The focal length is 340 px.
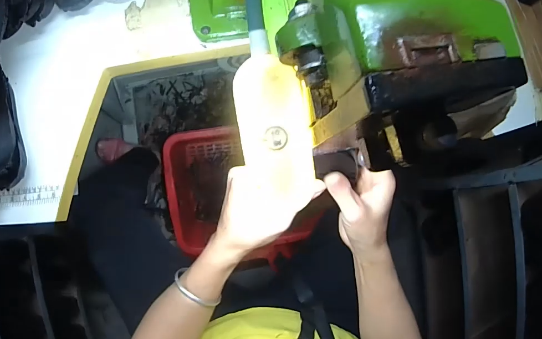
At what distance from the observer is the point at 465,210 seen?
86.2 cm

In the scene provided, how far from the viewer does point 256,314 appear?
45.9cm

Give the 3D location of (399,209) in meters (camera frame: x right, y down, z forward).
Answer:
(0.514, 0.173, 1.301)

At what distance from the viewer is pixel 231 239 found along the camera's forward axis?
32.1cm

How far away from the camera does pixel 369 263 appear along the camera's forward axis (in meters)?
0.365

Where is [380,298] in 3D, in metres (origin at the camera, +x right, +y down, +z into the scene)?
(0.131, 0.158, 0.376)

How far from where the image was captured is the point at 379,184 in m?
0.334

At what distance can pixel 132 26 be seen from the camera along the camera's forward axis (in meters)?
0.431

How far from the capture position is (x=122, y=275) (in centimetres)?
112.0

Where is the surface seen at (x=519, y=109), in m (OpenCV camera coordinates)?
(0.469, -0.090, 0.508)

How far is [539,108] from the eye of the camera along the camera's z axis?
0.516 m

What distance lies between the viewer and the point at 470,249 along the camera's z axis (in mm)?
858
